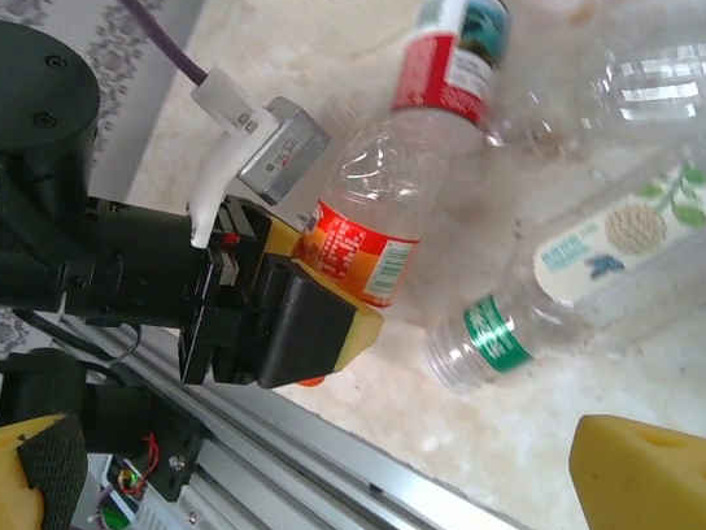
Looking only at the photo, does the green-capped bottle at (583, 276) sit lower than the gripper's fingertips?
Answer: no
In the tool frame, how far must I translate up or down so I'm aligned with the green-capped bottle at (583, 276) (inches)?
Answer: 1.4 in down
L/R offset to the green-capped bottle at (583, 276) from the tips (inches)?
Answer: 4.4 in to the right
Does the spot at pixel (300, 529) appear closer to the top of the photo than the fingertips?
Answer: no
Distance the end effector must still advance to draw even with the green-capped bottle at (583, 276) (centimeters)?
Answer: 12.4 cm
